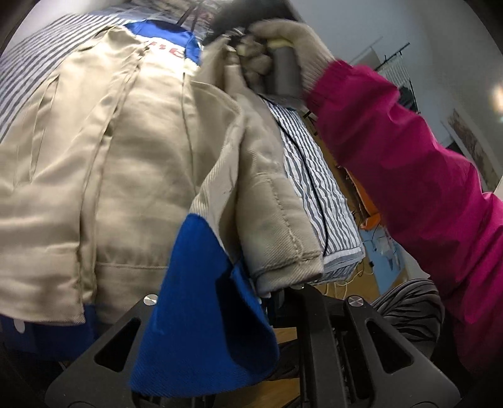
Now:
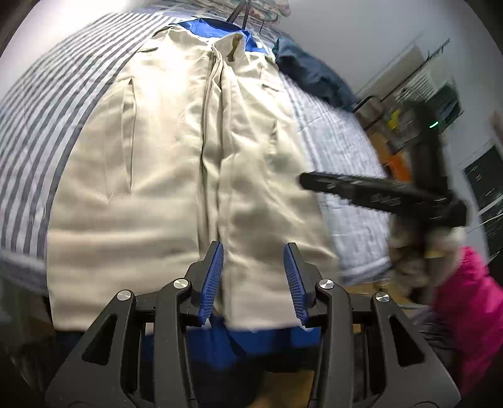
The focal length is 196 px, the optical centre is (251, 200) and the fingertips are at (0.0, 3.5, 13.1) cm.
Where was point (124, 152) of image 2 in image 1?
[33, 144]
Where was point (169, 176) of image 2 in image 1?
[63, 164]
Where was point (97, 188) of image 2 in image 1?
[8, 177]
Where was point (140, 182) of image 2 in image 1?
[40, 171]
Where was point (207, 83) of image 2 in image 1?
[127, 77]
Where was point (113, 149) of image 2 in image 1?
[25, 141]
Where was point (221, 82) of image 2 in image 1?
[141, 76]
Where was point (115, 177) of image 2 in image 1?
[22, 167]
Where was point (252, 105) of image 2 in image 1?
[168, 97]
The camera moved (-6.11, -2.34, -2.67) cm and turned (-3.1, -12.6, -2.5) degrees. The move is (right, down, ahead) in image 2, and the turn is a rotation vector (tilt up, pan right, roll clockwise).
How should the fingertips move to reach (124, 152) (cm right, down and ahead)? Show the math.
Same point in image 1: (33, 144)
Lens distortion: too large to triangulate
Depth ≈ 15.0 cm
Right of the camera ≈ -11.8 cm
Down from the camera ≈ -4.5 cm
From the fingertips = (right, down, depth) - fingertips = (-11.8, -4.5, 15.0) - (0.0, 3.5, 13.1) = (-11.8, -8.0, 1.9) cm
Would closing now pinch that exact spot? no
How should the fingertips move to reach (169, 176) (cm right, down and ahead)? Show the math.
Same point in image 1: (63, 164)
Lens distortion: too large to triangulate
Depth ≈ 16.3 cm
Right of the camera ≈ -7.4 cm
Down from the camera ≈ -2.1 cm
From the fingertips = (right, down, depth) - fingertips = (-7.4, -2.1, 16.3) - (0.0, 3.5, 13.1) = (-7.4, -5.6, 3.2) cm
Would closing now pinch that exact spot? no
